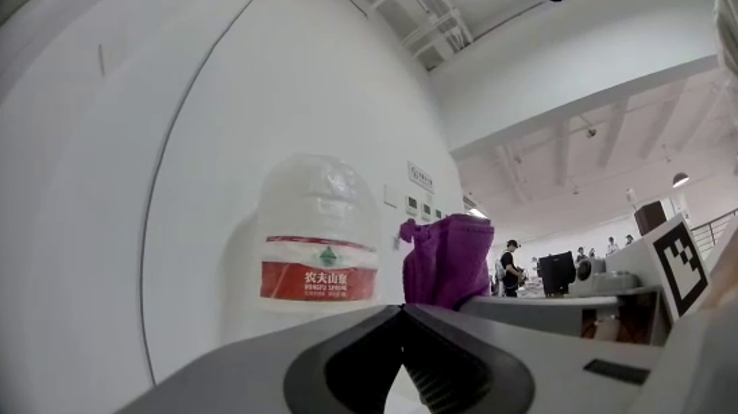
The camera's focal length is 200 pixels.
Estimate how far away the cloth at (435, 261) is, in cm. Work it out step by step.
Real size ≈ 5.2 cm
Edge pixels: (404, 261), (486, 261)
Size in the image = 486 - 404 = 82 px
Distance from the camera = focal length × real size / size in the image = 200 × 5.2 / 82 = 12.7 cm
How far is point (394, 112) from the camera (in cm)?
116.4
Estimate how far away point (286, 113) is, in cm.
57.2
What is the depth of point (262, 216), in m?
0.329
